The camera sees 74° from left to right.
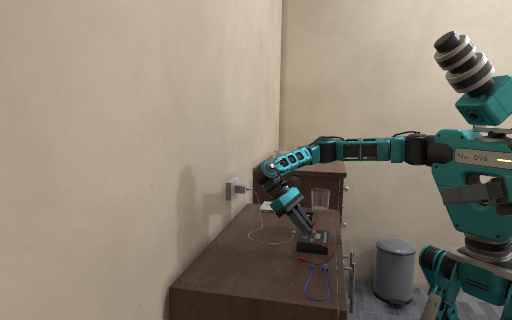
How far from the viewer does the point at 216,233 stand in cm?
118.5

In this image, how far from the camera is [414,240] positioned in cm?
240.8

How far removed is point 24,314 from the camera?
436mm

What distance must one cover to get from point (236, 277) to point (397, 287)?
170.4 centimetres

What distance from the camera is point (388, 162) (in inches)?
93.57

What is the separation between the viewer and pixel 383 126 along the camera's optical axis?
7.719 feet

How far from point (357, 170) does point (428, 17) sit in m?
1.093

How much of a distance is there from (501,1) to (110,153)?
8.280 ft

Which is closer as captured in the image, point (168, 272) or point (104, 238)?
point (104, 238)

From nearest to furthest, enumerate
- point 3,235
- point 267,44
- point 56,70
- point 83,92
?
1. point 3,235
2. point 56,70
3. point 83,92
4. point 267,44

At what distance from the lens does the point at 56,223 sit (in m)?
0.481

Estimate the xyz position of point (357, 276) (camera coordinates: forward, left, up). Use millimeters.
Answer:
(2529, -752, -863)

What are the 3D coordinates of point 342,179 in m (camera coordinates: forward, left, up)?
(1.606, -0.407, -0.092)

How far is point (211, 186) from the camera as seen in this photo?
111.3 centimetres

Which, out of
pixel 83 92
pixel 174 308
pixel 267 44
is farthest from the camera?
pixel 267 44

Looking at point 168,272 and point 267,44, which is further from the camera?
point 267,44

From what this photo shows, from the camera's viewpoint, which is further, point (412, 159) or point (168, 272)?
point (412, 159)

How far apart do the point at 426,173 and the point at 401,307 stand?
2.937ft

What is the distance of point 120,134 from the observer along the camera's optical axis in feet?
2.029

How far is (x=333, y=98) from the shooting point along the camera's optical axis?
7.871ft

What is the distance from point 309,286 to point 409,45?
1.976m

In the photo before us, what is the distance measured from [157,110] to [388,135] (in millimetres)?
1965

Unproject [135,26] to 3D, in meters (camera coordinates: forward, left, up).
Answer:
(0.650, 0.229, 0.254)
